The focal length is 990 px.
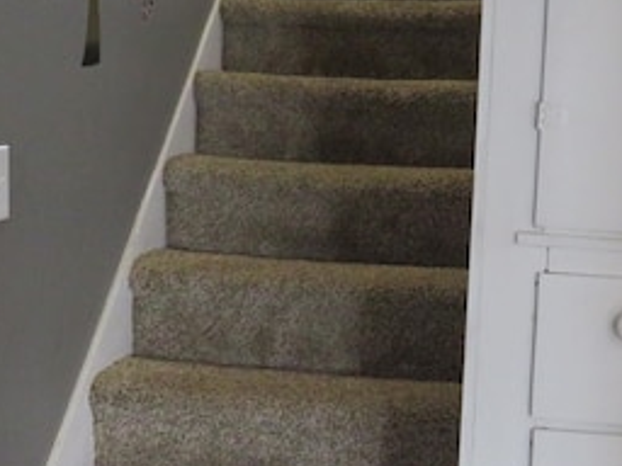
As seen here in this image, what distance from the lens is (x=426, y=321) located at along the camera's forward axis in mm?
2034

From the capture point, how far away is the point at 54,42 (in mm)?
1756

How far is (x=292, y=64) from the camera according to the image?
261 centimetres

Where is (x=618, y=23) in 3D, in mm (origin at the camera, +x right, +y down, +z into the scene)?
(435, -298, 1345)

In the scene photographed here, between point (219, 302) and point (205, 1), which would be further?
point (205, 1)

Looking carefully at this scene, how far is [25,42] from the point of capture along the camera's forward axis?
1.66m

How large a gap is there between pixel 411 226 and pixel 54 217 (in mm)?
781

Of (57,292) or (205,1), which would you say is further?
(205,1)

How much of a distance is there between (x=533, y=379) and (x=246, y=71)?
1.44m

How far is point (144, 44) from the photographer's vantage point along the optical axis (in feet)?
7.08

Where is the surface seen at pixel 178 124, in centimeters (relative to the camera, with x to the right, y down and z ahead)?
(-31, -26, 240)

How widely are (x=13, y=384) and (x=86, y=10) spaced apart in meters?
0.68

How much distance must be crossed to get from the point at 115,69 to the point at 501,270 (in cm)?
96

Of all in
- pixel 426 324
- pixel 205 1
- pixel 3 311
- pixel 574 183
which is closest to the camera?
pixel 574 183

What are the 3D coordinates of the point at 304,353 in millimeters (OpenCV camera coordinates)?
(-8, 251, 2110)

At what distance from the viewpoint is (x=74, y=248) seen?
75.2 inches

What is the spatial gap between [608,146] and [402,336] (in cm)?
80

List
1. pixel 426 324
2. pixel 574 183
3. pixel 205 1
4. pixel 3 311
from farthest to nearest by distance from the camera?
pixel 205 1, pixel 426 324, pixel 3 311, pixel 574 183

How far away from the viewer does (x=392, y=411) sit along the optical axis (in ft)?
6.19

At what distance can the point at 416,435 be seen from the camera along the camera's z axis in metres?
1.87

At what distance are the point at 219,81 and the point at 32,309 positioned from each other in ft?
2.92

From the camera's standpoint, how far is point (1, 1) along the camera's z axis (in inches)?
62.1

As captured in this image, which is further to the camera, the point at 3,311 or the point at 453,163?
the point at 453,163
